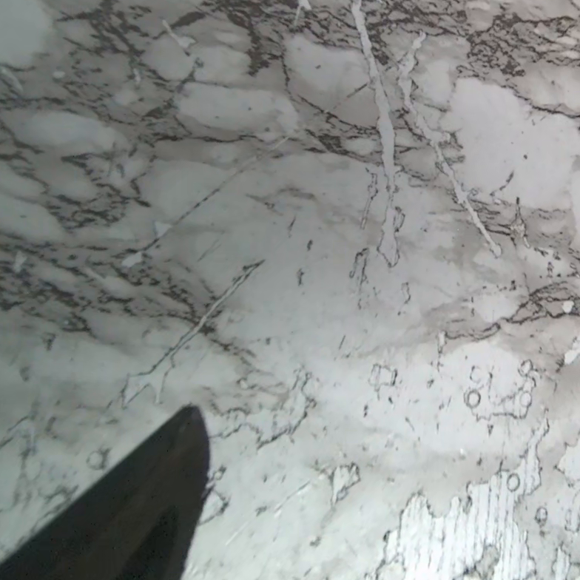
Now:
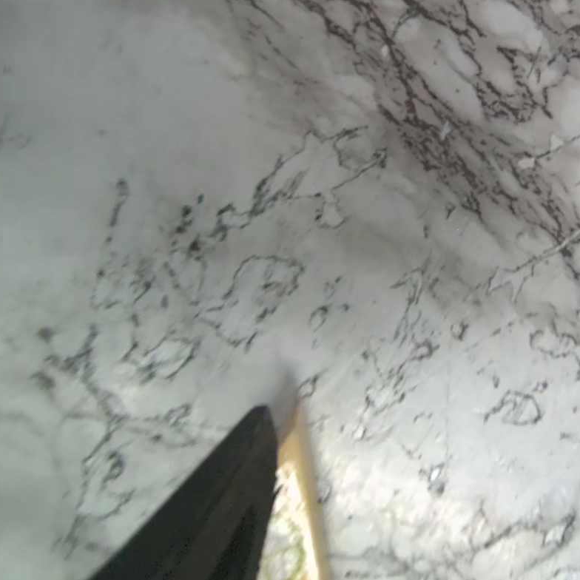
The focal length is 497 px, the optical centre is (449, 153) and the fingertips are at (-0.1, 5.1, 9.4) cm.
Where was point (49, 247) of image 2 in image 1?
out of view
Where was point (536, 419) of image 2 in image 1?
[223, 508]
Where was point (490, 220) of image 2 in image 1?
[104, 332]
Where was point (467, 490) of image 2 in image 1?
out of view
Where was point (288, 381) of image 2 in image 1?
out of view
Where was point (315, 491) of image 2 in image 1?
out of view
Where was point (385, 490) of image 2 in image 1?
out of view
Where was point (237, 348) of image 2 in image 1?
out of view
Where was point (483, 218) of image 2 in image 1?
[95, 333]
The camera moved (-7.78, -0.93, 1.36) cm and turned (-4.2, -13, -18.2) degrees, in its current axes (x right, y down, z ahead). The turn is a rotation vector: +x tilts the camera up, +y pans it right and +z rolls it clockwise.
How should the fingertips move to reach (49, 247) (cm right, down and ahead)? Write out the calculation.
Same point in image 1: out of view, so can't triangulate
Depth by eye ≈ 11.5 cm
Right of the camera ≈ -9.3 cm
Down from the camera ≈ 2.0 cm
Offset = (right, down, depth) − fingertips = (-9.3, 2.0, 11.5) − (-0.1, 5.1, 9.4) = (-9.2, -3.1, 2.1) cm
Between the fingers? no
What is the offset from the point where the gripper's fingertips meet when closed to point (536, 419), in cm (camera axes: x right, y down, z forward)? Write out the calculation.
Same point in image 1: (223, 508)
Lens distortion: small
With the camera's turn undone = (223, 508) rotated by (4.2, 13, 18.2) degrees = (274, 369)
Shift in x = 274 − 536 = -262 px
Pixels from centre = 274 − 449 = -175 px
Depth = (focal length × move right − pixels from centre × move ahead) / shift = (497 × (-7.78) − (-175) × 1.36) / (-262) = (-3866.66 − (-238)) / (-262) = -3628.66 / (-262) = 13.8 cm
Right of the camera ≈ 2.4 cm
Down from the camera ≈ 6.9 cm
Offset = (right, down, depth) − fingertips = (2.4, 6.9, 13.8) − (-0.1, 5.1, 9.4) = (2.5, 1.8, 4.4) cm
Between the fingers? no
